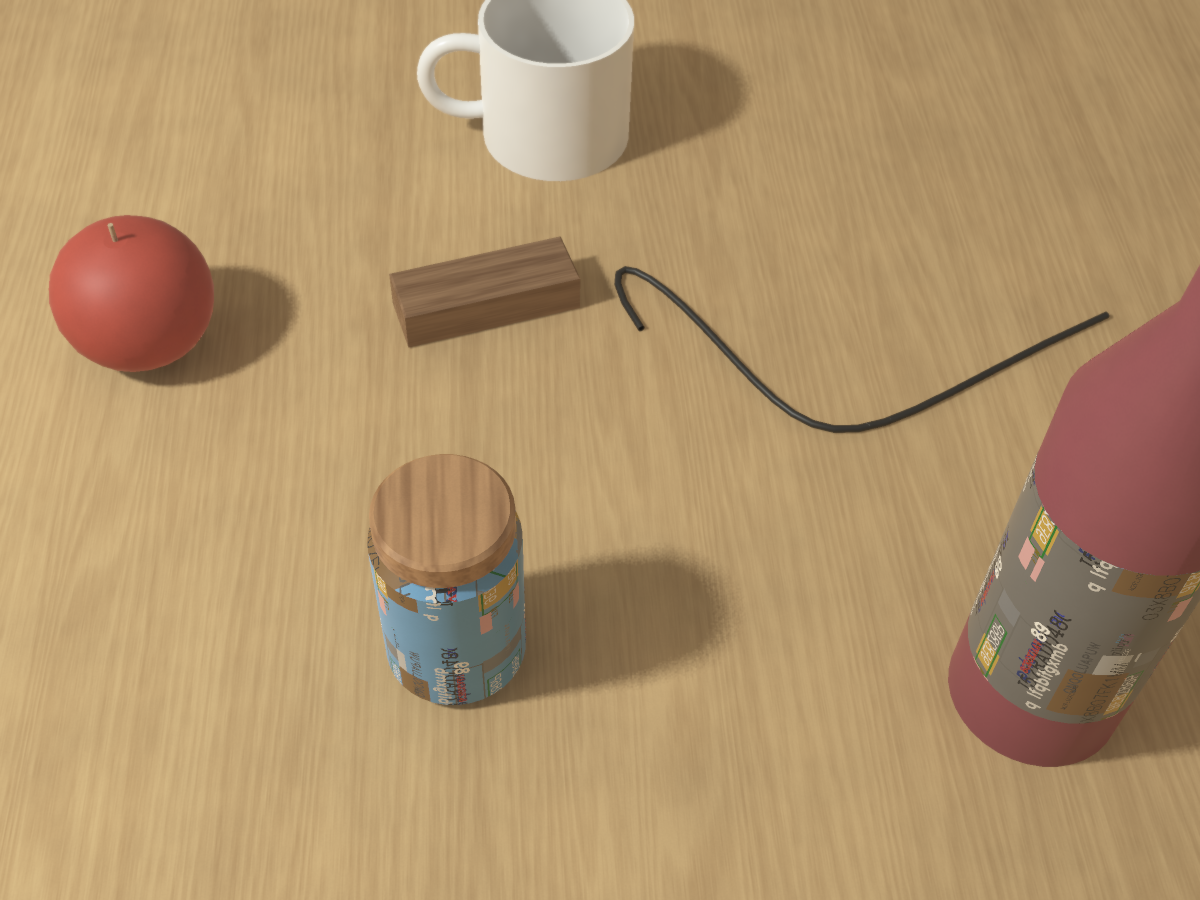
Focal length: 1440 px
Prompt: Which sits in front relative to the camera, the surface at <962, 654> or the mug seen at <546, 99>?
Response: surface at <962, 654>

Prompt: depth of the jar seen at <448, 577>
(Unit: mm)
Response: 555

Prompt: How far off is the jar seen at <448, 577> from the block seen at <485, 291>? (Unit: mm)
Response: 243

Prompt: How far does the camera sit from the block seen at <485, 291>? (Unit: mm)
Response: 759

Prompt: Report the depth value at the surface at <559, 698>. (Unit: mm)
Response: 639

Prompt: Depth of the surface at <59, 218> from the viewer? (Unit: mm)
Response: 821

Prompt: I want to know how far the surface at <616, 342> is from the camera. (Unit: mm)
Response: 772

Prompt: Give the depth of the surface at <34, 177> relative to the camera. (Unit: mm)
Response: 842

